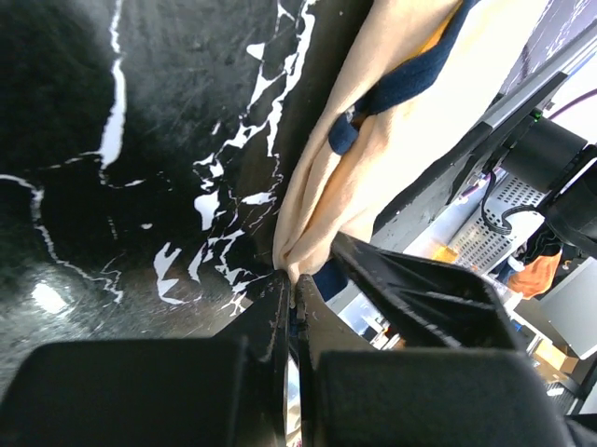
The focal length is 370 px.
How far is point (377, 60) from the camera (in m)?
0.095
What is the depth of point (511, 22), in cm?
10.9
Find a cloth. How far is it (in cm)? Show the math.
Pixel: (534, 281)
Edges: (517, 292), (559, 261)
Apparent span = √((559 − 517)² + (292 − 261)²) = 52 px
True span ≈ 10.8 cm
Distance from the camera = focal length × true span ÷ apparent span = 370 × 10.8 ÷ 52 = 76.8 cm
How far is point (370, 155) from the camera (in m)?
0.110
